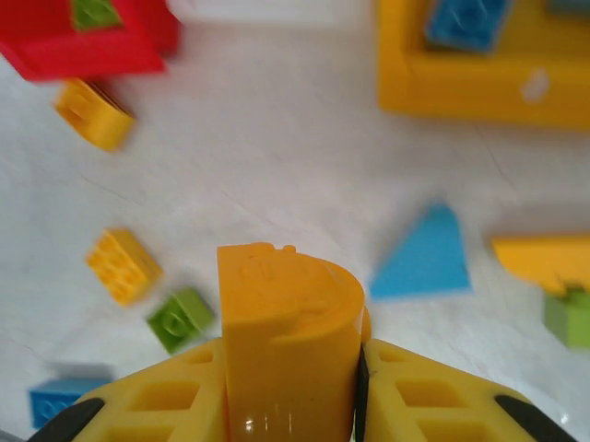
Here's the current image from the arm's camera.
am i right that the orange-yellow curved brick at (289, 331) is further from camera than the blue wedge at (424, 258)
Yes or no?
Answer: no
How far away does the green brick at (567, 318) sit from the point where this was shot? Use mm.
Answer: about 156 millimetres
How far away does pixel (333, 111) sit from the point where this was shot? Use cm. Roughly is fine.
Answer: about 22 centimetres
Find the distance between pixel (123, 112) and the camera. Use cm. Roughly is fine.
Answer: about 25 centimetres
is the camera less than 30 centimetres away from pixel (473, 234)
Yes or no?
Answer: yes
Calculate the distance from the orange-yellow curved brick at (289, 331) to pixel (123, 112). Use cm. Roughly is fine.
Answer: about 24 centimetres
